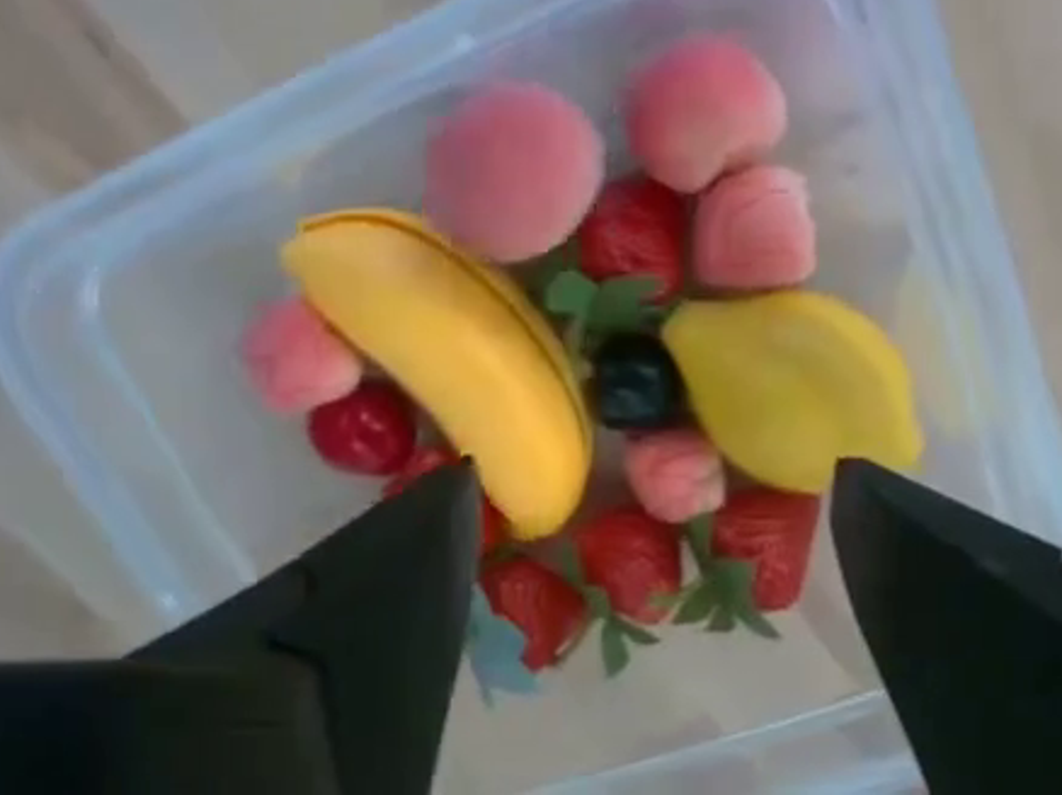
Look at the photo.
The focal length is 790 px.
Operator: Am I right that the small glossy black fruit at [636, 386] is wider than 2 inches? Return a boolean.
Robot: false
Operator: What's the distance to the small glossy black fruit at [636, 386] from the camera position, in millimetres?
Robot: 185
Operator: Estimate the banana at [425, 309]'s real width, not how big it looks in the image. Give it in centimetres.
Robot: 3.3
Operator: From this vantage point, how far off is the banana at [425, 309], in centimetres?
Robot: 16.7
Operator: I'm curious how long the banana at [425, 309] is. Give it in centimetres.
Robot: 8.4
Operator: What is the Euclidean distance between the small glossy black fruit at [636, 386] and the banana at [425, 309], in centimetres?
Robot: 5.1
